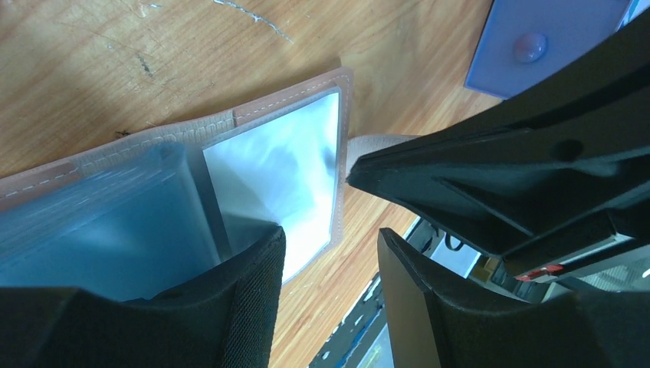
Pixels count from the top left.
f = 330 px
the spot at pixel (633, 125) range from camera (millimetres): 98
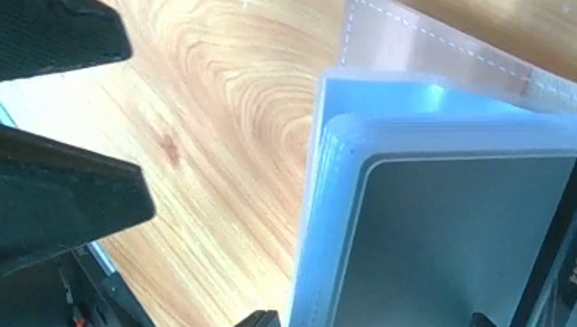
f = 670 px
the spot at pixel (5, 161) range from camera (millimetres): 112
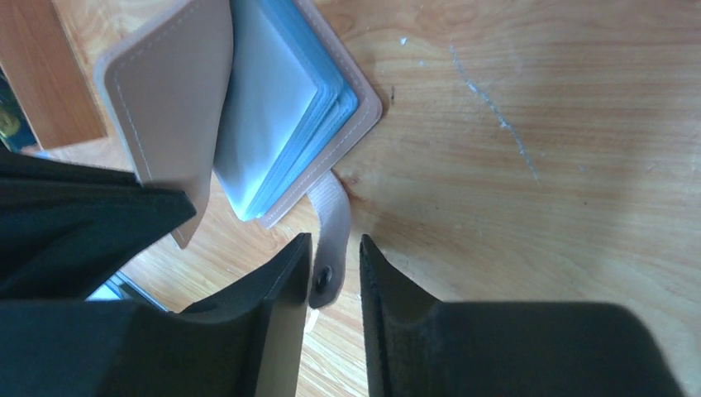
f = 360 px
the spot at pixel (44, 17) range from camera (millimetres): 289
